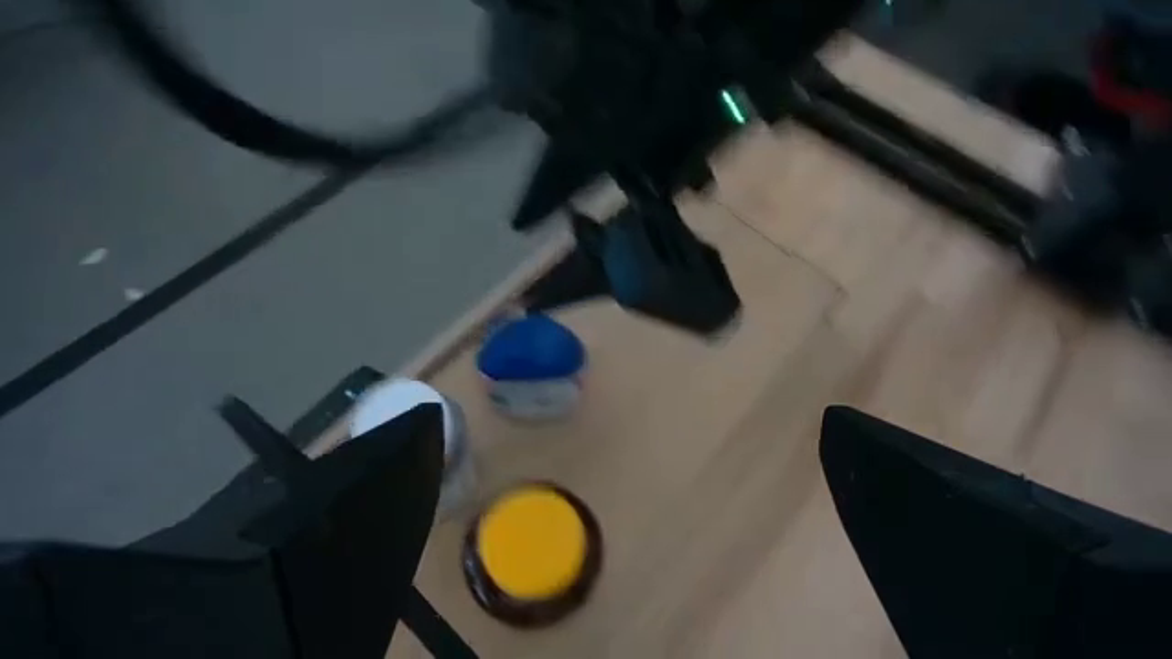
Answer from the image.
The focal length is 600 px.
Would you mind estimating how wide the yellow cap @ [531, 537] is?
About 5.0 centimeters.
